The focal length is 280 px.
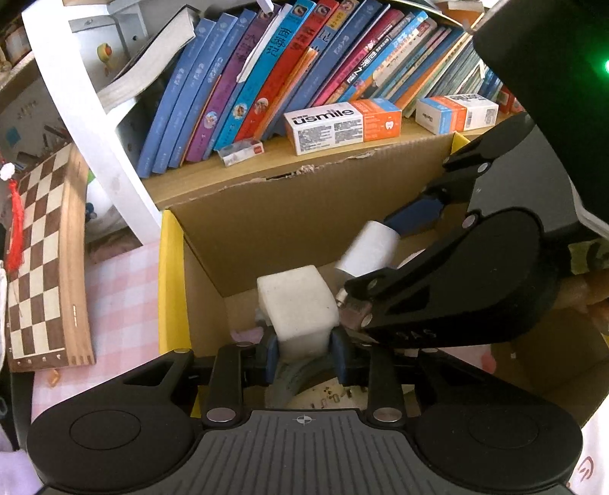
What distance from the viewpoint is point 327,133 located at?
0.314 m

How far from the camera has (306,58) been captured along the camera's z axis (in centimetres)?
27.7

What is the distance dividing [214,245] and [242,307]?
2.90 inches

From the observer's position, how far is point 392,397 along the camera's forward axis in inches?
2.63

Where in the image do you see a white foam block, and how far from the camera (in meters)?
(297, 307), 0.146 meters

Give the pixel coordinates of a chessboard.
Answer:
(42, 258)

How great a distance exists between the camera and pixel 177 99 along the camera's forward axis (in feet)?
0.929

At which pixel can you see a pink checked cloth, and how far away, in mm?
(121, 293), 284 mm

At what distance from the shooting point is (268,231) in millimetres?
215

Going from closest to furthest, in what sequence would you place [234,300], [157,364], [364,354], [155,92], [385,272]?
[157,364]
[364,354]
[385,272]
[234,300]
[155,92]

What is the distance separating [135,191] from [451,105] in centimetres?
42.3

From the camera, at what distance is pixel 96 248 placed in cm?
34.5

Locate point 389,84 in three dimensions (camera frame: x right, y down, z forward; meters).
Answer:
(0.118, -0.251, 0.332)

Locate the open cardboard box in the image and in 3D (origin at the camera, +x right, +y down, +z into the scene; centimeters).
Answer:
(289, 213), at (-1.2, -3.6, 20.9)

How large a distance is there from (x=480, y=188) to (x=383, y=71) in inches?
12.14

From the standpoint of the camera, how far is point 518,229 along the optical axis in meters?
0.072

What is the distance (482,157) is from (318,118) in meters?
0.231

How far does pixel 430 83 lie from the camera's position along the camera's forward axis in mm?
336

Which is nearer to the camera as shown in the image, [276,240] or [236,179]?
[276,240]

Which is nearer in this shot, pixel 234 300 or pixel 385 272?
pixel 385 272

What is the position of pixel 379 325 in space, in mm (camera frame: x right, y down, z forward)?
(30, 26, 112)
